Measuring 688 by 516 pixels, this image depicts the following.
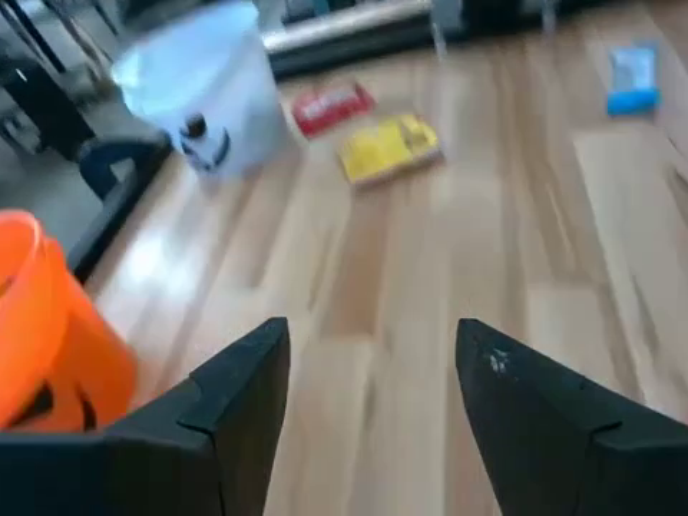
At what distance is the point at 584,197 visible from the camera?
30.3 cm

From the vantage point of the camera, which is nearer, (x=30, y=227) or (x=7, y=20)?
(x=30, y=227)

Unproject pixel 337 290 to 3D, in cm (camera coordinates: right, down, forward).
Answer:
(-0.5, 2.2, 31.3)

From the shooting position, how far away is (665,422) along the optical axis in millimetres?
62

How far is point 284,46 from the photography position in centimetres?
61.8

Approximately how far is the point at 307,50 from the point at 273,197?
0.886 feet

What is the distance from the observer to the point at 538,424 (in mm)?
71

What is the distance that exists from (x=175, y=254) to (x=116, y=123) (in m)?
3.226

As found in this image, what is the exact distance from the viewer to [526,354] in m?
0.085

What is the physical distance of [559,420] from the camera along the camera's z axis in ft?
0.216

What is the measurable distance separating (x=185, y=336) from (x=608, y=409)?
304mm

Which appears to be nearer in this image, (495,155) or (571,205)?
(571,205)

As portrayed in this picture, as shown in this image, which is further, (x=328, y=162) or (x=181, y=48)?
(x=181, y=48)

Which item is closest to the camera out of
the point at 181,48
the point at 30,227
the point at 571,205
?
the point at 30,227

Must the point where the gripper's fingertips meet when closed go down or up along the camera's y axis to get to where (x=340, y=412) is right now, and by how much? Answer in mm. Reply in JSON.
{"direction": "down", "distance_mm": 63}

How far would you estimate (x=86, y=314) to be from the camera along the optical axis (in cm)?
27.1

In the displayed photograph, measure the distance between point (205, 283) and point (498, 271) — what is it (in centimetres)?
21.6

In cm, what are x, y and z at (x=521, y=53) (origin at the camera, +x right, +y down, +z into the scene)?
(17.0, -19.6, 44.8)

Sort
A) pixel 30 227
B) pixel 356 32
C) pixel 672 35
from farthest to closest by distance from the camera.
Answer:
1. pixel 356 32
2. pixel 672 35
3. pixel 30 227

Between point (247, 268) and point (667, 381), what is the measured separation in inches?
10.63

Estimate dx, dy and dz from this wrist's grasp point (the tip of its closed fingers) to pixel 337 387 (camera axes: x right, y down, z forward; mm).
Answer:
(-12, 53, 152)

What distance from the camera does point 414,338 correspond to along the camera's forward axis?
268 mm

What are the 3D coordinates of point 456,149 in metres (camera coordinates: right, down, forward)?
(0.091, -0.088, 0.378)

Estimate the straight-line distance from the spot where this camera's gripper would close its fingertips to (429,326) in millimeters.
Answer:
168

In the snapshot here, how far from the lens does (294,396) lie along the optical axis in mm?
267

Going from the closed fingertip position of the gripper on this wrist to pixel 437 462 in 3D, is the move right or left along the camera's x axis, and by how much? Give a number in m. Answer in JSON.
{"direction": "right", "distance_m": 0.036}

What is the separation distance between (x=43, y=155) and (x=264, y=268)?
3623 mm
